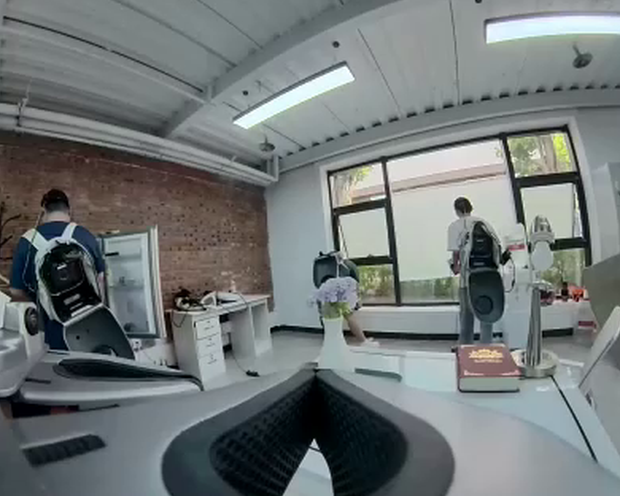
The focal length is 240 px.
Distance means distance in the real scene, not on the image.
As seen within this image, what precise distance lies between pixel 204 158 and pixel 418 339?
356.6 cm

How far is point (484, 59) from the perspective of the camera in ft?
5.336

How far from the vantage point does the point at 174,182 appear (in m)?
2.749

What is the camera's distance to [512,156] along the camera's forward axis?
2.417 m

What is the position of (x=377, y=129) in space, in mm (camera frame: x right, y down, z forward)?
(903, -1614, 3007)

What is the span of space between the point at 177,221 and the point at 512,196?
4202mm

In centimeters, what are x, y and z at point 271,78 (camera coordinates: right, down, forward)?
(-38.6, -163.4, 204.8)

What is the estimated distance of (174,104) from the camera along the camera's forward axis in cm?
216.1

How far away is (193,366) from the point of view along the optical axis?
2.245 metres

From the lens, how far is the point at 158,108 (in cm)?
216.7

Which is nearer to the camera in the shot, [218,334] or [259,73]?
[259,73]

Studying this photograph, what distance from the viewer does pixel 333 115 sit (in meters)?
2.750

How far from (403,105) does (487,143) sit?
4.140ft

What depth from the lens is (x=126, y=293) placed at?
153.6 cm

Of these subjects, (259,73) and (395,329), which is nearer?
(259,73)

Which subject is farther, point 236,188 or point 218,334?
point 236,188

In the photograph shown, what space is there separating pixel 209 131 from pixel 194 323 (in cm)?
230.9

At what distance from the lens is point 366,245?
3477mm

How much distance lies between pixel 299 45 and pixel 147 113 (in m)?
1.865

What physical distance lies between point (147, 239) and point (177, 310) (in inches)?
44.91

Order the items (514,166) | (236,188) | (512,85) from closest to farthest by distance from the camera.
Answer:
(512,85), (514,166), (236,188)

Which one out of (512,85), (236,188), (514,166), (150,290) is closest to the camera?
(150,290)

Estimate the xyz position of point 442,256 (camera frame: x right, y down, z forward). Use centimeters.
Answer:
(175.7, 10.8, 291.8)
